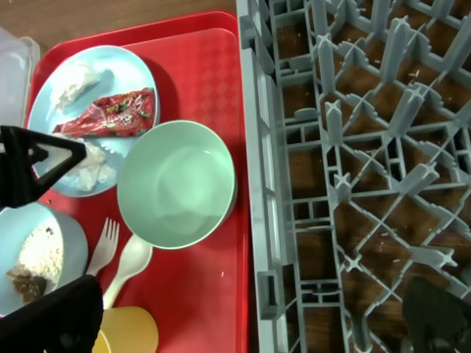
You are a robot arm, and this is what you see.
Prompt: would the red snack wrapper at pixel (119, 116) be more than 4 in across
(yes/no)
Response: No.

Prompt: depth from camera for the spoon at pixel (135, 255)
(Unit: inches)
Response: It's about 13.1 in away.

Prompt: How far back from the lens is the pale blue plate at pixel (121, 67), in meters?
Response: Around 0.388 m.

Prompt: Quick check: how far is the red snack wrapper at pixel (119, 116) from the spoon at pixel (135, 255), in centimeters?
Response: ~15.9 cm

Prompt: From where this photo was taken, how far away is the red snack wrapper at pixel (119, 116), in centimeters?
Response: The red snack wrapper at pixel (119, 116) sits about 36.6 cm away.

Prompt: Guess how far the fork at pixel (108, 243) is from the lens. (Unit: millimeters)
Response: I'd estimate 350 mm.

